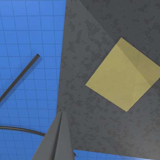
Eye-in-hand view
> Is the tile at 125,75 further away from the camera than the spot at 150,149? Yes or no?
no
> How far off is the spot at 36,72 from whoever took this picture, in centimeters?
22.3 centimeters
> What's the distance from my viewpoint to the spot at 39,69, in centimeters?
22.1 centimeters
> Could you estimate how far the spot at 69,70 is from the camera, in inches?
8.7 inches
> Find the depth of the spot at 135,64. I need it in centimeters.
21.5 centimeters
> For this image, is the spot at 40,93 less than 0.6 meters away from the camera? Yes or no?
yes
